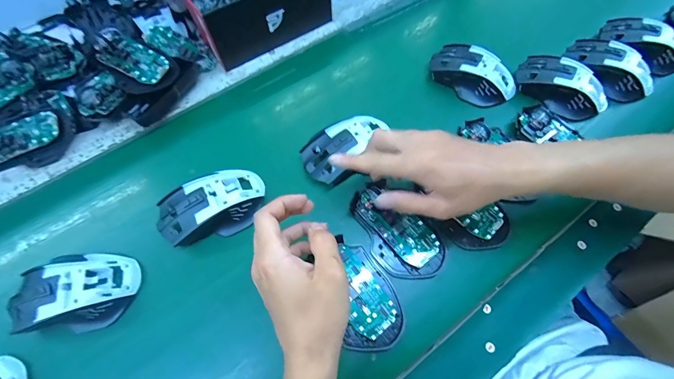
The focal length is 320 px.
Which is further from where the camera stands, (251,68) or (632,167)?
(251,68)

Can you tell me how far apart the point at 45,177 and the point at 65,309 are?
0.623 feet

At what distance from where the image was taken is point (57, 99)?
1.385 feet

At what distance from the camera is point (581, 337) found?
0.421 meters

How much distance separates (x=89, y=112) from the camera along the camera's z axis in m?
0.394

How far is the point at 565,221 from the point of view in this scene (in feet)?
1.119

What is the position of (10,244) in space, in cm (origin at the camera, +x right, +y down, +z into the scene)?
(-36.3, 6.1, 35.3)

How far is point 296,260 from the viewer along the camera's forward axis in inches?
9.31

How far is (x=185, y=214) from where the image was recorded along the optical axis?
1.077ft

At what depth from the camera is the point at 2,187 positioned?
37.7cm

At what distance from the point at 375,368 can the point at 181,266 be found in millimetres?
233

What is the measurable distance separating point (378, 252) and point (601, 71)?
37.5cm

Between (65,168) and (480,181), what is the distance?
47.4cm

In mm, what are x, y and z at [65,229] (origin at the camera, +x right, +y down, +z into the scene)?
(-304, 45, 355)

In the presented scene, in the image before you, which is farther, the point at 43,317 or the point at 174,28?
the point at 174,28

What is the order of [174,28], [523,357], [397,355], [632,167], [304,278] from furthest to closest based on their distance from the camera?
[174,28]
[523,357]
[397,355]
[632,167]
[304,278]

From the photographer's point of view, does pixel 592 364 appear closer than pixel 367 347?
No

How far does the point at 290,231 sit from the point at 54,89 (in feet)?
1.322

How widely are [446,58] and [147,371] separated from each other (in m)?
0.498

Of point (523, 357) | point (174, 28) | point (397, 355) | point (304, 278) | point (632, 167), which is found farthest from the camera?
point (174, 28)

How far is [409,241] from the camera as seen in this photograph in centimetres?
33.7

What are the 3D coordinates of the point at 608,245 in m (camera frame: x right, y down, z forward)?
(0.304, 0.063, 0.355)

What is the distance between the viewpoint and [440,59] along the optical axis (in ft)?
1.423
